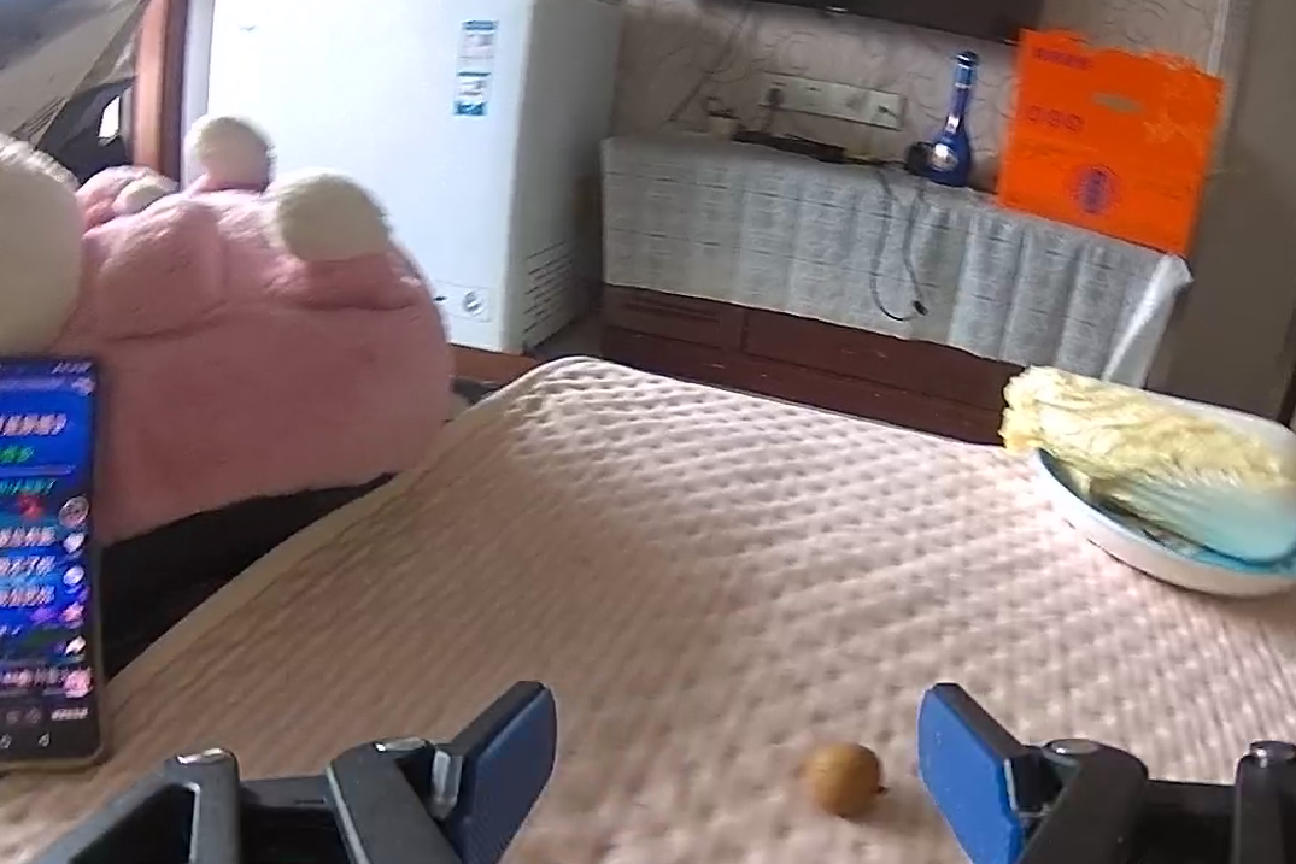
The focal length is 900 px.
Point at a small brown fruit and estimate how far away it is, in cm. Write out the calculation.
Pixel: (838, 771)
Edges: (802, 780), (881, 780)
Apparent size = 881 - 802 = 79 px
True size ≈ 2.6 cm
Depth = focal length · true size / apparent size = 900 · 2.6 / 79 = 29.6 cm
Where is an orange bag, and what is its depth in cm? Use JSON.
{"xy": [1113, 135], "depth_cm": 156.4}
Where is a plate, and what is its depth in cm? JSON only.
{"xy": [1173, 559], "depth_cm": 44.3}
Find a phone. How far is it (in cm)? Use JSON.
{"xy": [7, 559], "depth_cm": 24.2}
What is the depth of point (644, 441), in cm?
53.2
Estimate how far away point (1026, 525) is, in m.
0.505
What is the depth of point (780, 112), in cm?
211.3
